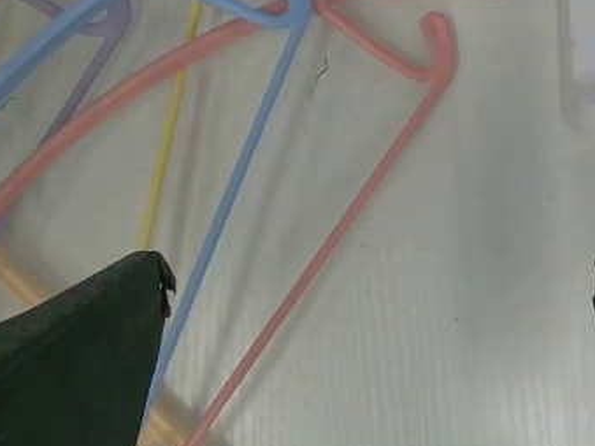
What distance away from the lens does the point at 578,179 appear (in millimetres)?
287

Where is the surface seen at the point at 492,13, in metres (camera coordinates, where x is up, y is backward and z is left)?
(0.085, -0.297, -0.080)

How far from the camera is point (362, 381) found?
0.301 metres

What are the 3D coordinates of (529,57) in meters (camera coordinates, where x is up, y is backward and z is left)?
(0.067, -0.293, -0.094)

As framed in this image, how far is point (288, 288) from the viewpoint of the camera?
0.309m

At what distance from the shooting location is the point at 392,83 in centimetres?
30.4

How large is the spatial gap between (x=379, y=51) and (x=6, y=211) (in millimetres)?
162

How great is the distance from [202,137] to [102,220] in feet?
0.176

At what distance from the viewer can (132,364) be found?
0.137 metres

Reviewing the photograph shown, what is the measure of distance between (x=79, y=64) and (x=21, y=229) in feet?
0.241

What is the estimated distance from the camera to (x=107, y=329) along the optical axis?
0.123 meters

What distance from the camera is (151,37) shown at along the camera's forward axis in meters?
0.324

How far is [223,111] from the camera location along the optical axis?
1.041 ft

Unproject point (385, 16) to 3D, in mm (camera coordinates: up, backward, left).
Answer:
(85, -306, -37)

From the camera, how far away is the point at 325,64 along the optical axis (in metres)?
0.310

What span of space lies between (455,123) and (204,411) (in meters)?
0.152

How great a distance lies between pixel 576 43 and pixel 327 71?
10.0cm

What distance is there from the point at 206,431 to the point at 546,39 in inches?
7.97
